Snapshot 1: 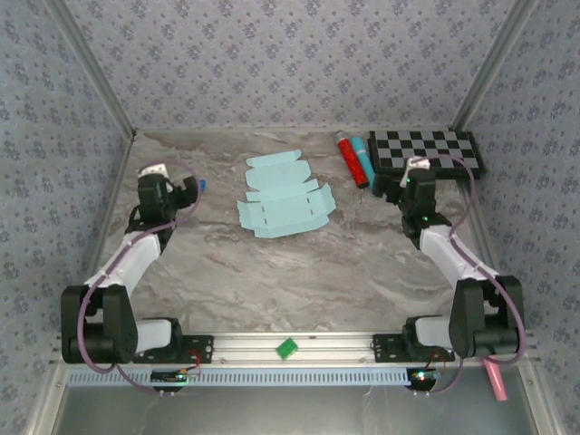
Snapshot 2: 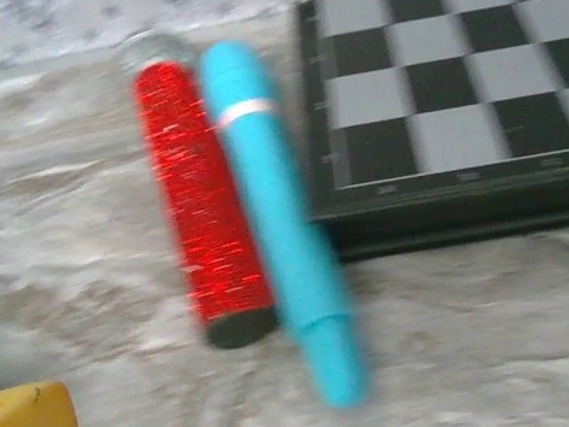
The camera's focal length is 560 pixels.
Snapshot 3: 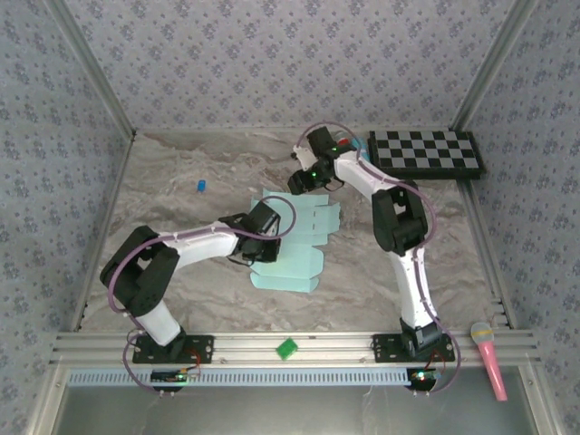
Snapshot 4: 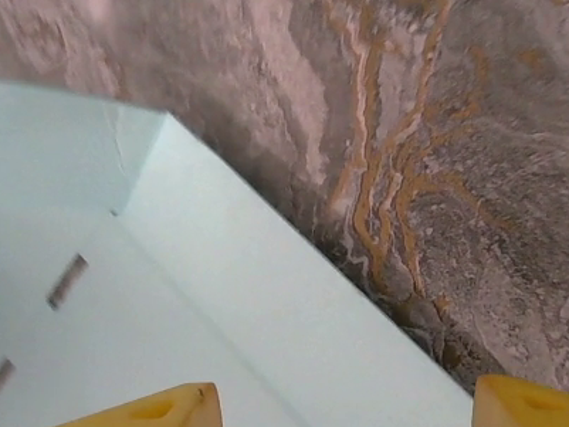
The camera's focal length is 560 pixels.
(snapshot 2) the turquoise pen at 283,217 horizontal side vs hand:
left
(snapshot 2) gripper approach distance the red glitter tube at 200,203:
7.5 in
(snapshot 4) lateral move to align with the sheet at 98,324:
2.9 in to the left
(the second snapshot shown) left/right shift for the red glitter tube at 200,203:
2.9 in to the left
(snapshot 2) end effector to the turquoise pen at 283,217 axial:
7.0 in
